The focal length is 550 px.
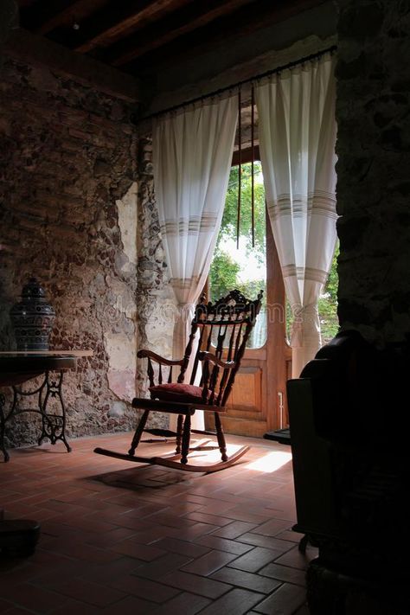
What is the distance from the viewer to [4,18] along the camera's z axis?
1.72 meters

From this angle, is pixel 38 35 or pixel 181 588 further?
pixel 38 35

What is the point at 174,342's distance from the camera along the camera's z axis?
4410 mm

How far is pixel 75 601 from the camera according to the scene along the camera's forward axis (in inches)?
63.5

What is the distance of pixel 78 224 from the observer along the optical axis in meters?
4.45

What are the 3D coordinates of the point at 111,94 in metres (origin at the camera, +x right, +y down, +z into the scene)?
(-0.82, -1.85, 4.74)

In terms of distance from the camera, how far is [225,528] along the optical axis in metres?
2.26

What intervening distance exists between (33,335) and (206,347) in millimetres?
1555

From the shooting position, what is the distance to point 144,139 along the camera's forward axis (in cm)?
495

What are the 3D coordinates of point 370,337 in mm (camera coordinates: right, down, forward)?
(668, 122, 2199)

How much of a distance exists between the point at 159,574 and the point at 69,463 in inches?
71.4

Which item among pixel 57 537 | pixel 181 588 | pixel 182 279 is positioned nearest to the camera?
pixel 181 588

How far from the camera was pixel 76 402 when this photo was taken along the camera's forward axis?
434 centimetres

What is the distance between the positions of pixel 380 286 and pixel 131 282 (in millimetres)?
2961

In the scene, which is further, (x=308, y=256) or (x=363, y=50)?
(x=308, y=256)

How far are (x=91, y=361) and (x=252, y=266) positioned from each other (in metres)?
1.54

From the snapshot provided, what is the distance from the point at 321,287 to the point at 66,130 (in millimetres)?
2406

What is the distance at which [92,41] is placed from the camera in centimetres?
429

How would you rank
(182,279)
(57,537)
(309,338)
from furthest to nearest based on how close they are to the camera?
(182,279) > (309,338) > (57,537)

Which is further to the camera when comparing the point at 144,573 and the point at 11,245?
the point at 11,245

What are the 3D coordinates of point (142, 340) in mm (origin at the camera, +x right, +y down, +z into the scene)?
(-552, 289, 4801)

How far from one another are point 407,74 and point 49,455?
3.10 m

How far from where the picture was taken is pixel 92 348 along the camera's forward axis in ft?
14.7
